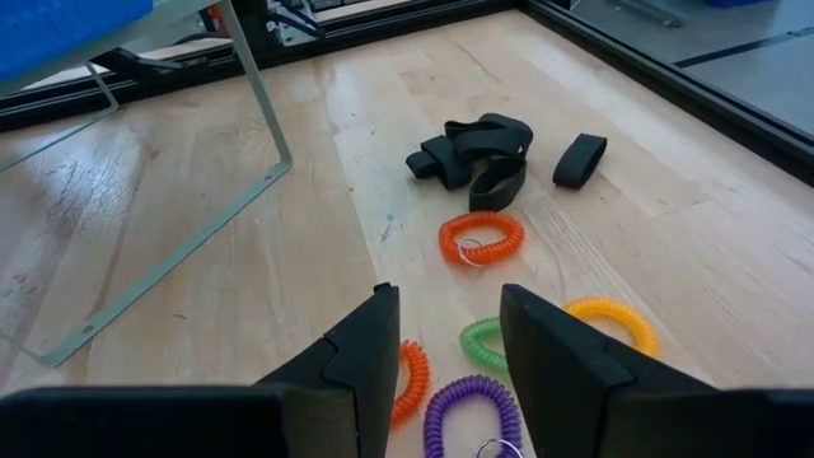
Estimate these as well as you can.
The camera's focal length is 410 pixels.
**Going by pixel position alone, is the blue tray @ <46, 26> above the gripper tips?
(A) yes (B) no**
A

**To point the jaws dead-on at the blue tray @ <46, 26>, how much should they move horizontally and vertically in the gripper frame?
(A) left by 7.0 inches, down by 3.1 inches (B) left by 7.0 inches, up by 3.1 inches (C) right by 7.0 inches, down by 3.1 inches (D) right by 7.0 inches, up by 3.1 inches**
B

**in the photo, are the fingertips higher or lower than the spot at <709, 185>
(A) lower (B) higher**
A

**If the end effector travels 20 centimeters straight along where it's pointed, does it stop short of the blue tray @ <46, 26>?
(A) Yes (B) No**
B

